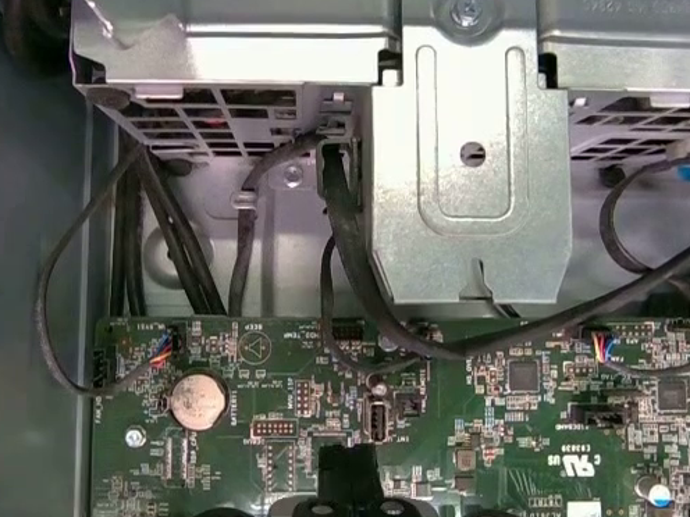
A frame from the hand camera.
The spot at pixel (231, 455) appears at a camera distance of 0.207 m.
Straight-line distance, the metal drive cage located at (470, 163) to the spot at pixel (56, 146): 0.133 m.
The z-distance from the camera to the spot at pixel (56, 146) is 0.175 m.
